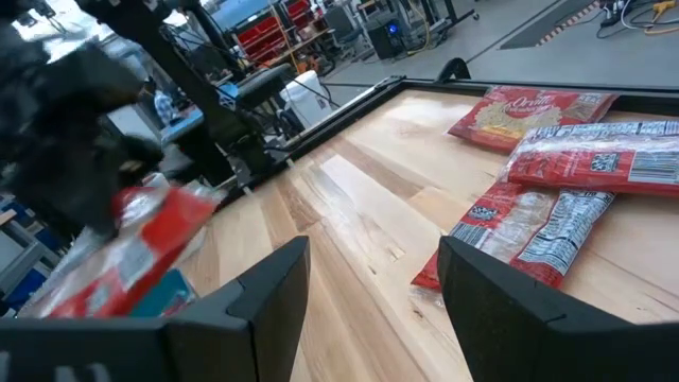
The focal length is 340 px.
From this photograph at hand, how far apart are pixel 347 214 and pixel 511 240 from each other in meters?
0.212

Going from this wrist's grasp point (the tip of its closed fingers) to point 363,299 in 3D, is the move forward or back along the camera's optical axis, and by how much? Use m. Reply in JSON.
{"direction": "forward", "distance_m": 0.194}

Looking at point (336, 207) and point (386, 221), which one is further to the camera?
point (336, 207)

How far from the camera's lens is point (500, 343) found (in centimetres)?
7.3

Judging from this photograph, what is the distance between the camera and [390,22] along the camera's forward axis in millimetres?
3830

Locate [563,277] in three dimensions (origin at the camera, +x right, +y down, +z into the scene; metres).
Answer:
(0.152, 0.058, 0.233)

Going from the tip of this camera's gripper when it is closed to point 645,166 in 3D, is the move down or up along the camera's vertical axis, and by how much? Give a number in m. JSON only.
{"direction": "up", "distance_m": 0.038}

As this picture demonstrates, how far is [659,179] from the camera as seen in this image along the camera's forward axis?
24.0cm

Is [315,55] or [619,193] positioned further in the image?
[315,55]

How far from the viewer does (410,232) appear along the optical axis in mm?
351

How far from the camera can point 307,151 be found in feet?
2.362

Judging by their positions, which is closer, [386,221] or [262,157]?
[386,221]

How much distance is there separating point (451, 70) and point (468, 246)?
0.628m

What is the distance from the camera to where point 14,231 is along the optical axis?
208.1cm

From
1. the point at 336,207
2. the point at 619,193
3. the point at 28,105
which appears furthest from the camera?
the point at 336,207

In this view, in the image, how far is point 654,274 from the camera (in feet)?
0.696

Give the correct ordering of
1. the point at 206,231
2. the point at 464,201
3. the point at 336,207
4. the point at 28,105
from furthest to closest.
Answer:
the point at 206,231
the point at 336,207
the point at 464,201
the point at 28,105

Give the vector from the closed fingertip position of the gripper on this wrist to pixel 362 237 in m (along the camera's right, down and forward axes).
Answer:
(0.011, 0.031, 0.273)

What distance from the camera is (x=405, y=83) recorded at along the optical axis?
2.471 feet

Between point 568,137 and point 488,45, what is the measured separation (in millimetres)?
3112

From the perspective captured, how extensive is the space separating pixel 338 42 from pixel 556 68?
3.122m

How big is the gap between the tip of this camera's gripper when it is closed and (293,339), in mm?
37

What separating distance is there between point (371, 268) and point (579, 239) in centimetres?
17.1

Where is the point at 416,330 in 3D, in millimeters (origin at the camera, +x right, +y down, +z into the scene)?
(54, 103, 254)

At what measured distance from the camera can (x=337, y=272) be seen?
0.350 m

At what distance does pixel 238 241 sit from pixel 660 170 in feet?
1.641

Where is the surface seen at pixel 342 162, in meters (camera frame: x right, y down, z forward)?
(-0.002, -0.051, 0.582)
